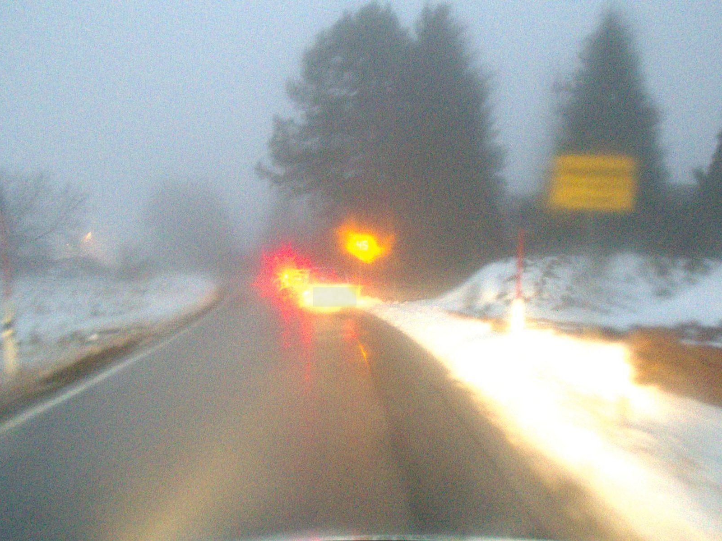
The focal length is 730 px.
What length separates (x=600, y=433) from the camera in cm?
587

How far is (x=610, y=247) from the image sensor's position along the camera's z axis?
26705mm

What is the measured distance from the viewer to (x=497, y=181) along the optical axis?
26.4 feet

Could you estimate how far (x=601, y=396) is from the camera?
711cm

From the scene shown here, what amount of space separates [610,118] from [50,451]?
25.3m

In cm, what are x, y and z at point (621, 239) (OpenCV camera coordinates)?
(952, -110, 2644)

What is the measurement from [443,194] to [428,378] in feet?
58.2

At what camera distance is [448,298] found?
22.6m

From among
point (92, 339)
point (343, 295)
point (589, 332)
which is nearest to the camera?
point (589, 332)

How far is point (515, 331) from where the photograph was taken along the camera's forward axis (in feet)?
35.6

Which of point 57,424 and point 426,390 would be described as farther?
point 426,390

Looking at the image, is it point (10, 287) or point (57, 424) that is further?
point (10, 287)

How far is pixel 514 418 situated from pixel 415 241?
20.6 m

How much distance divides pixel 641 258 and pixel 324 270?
10216 millimetres

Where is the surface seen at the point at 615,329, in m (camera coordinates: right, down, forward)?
(3.60, 0.80, 10.25)

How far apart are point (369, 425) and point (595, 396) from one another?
2.23 metres

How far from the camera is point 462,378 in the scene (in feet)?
32.8

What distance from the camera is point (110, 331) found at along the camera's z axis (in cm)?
1616

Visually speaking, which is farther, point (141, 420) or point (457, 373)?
point (457, 373)

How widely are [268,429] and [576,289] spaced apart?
15.5 meters

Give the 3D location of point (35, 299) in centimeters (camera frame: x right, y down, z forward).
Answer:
(-419, 35, 945)

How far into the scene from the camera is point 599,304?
66.8 feet

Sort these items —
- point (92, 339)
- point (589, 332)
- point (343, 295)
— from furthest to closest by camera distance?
point (343, 295)
point (92, 339)
point (589, 332)
